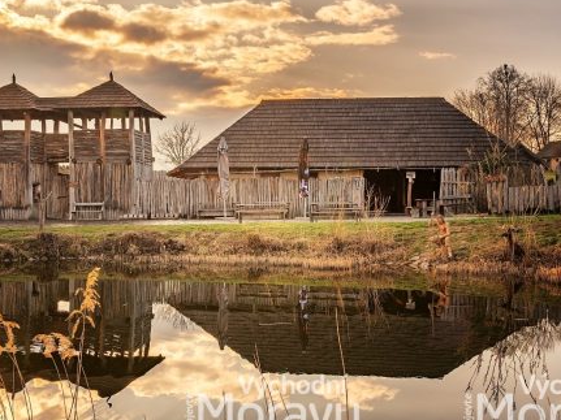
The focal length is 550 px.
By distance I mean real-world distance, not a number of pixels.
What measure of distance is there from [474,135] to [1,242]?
23442 mm

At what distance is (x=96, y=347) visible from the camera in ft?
28.5

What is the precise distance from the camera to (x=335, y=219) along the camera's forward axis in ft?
79.4

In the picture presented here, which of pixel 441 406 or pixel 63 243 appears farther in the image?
pixel 63 243

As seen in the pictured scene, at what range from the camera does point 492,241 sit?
56.8ft

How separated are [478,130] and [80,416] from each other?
28480 millimetres

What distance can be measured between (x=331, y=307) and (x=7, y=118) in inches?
918

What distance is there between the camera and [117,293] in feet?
43.5

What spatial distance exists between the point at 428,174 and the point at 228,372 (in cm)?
2410

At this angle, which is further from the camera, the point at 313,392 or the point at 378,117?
the point at 378,117

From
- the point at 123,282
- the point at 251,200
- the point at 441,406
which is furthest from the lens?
the point at 251,200

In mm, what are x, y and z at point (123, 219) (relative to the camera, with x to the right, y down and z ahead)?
(-7559, 435, 26398)

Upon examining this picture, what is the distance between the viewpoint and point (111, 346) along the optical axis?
8788 millimetres

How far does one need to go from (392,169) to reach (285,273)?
48.3 feet

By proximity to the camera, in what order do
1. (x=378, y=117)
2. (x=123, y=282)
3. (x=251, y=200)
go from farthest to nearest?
(x=378, y=117)
(x=251, y=200)
(x=123, y=282)

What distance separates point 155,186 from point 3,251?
8.80 meters

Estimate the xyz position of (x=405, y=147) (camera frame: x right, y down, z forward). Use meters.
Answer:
(6.61, -3.32, 29.50)

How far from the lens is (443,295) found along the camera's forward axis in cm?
1261

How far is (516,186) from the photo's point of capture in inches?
917

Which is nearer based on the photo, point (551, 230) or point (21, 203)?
point (551, 230)

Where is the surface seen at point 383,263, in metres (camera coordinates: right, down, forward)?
(3.15, 1.63, 17.16)

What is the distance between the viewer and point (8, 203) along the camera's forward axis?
88.0 ft

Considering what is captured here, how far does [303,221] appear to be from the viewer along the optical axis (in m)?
22.9
